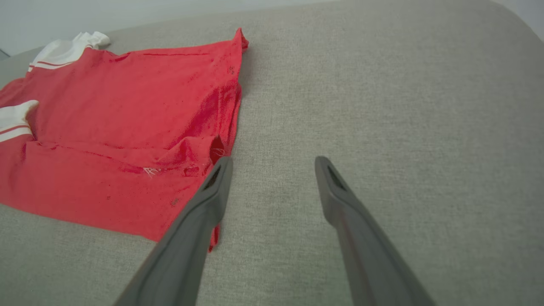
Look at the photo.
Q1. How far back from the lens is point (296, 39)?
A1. Point (296, 39) sits about 26.5 centimeters away.

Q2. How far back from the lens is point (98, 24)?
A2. Point (98, 24) sits about 56.4 centimeters away.

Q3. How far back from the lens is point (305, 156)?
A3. Point (305, 156) sits about 18.2 centimeters away.

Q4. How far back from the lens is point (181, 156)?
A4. Point (181, 156) sits about 18.5 centimeters away.

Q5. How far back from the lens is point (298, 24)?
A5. Point (298, 24) sits about 28.4 centimeters away.

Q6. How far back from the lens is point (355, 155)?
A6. Point (355, 155) sits about 17.7 centimeters away.

